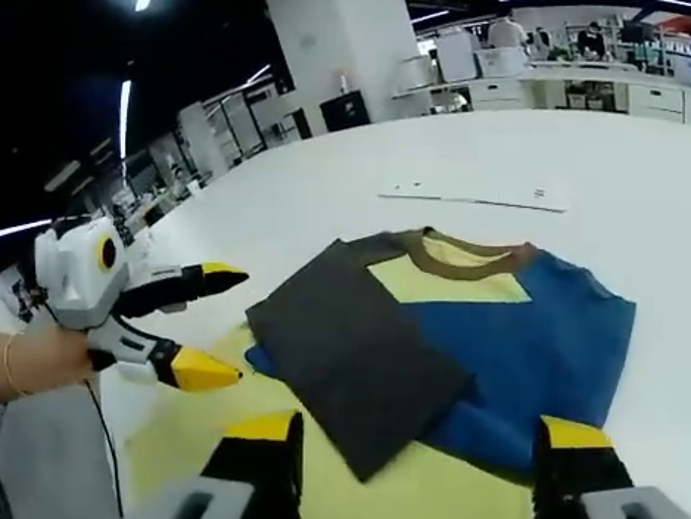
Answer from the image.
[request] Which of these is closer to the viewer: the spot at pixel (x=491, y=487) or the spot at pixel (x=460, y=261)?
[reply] the spot at pixel (x=491, y=487)
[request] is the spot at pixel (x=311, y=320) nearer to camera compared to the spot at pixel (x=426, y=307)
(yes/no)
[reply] no
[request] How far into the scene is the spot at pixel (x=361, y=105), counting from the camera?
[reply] 99.3 inches
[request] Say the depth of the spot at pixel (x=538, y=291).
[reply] 8.4 inches
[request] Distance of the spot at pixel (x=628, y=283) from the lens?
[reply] 6.9 inches
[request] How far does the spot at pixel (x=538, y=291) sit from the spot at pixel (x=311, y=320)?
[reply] 8.0 inches
